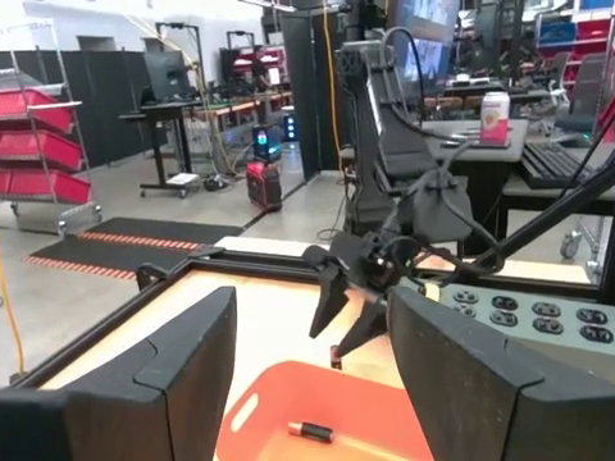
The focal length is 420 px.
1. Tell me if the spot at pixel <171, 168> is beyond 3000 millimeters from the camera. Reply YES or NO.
YES.
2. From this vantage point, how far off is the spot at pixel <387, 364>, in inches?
22.7 inches.
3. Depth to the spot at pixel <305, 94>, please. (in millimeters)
4802 millimeters.
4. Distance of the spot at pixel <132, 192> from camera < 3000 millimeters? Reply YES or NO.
NO.
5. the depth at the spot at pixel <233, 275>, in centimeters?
84.8 centimeters.
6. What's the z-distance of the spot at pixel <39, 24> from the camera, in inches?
153.2 inches.
